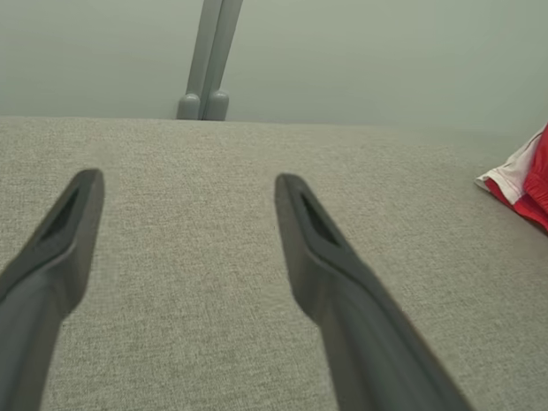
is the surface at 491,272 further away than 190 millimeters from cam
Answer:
yes
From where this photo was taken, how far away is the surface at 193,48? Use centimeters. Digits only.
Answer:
65.2
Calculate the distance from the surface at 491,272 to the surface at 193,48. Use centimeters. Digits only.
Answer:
50.5
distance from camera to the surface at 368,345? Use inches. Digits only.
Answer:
3.0
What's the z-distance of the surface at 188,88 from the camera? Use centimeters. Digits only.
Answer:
69.5
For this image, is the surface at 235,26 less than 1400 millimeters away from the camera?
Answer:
yes
